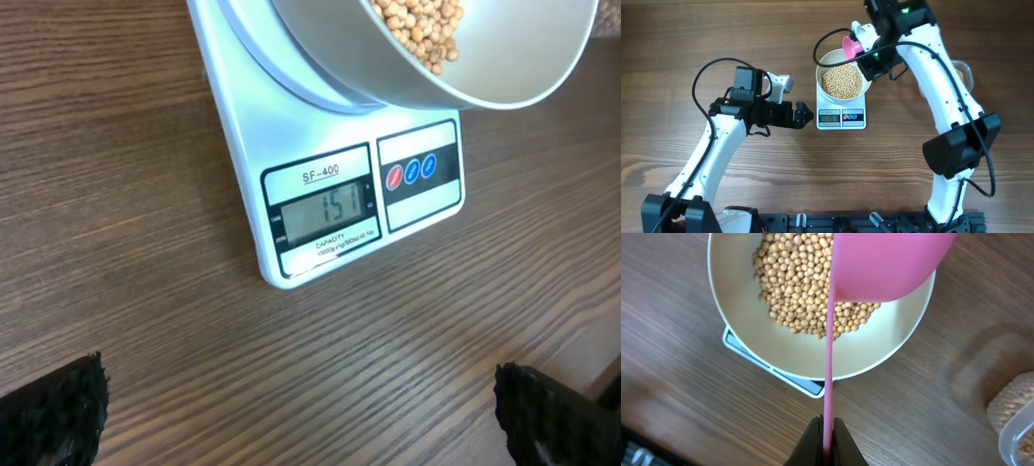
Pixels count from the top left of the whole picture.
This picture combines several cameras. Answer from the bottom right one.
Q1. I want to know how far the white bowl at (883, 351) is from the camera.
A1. 17.2 centimetres

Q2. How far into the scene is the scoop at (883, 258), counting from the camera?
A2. 9.5 centimetres

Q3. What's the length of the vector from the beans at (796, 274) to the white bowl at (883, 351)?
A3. 10.7 centimetres

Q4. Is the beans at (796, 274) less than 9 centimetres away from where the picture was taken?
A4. no

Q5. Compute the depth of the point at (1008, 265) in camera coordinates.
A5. 22.8 centimetres

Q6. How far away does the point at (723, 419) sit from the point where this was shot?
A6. 34.1 centimetres

